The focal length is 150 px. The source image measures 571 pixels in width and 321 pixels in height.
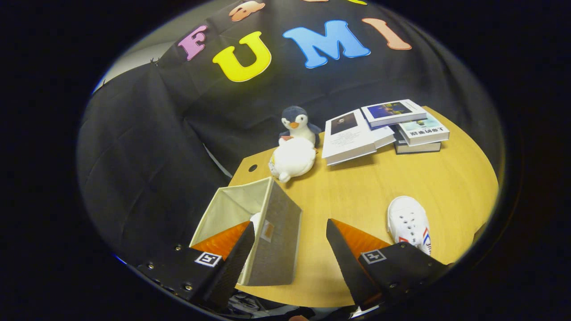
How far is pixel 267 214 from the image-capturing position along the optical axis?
24.5cm

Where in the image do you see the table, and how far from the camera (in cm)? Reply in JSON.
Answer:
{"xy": [357, 187], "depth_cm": 37.7}

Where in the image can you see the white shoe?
(409, 223)

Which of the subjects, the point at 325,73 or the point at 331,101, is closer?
the point at 325,73

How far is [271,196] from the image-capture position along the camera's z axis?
0.905ft

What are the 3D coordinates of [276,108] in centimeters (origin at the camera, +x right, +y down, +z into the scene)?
(-7.2, -36.2, 73.6)

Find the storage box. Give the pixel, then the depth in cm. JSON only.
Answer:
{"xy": [263, 223], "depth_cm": 22.6}

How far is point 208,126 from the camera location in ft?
2.862

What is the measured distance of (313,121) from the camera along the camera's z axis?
75.8 centimetres

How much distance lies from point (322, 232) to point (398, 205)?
19.4 centimetres

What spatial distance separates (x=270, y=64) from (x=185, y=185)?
1.005 meters

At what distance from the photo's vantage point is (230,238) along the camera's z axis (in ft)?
0.339

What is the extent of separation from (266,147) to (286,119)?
420mm

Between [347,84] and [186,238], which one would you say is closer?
[347,84]

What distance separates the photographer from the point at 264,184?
332 millimetres

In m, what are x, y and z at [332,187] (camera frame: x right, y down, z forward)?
(0.127, 0.073, 0.422)

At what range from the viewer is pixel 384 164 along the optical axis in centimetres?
38.5

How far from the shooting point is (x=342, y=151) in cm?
40.6

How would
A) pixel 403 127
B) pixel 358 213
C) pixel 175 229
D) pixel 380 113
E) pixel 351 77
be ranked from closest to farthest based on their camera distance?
pixel 358 213, pixel 403 127, pixel 380 113, pixel 351 77, pixel 175 229

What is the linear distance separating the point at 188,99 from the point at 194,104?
7.2cm
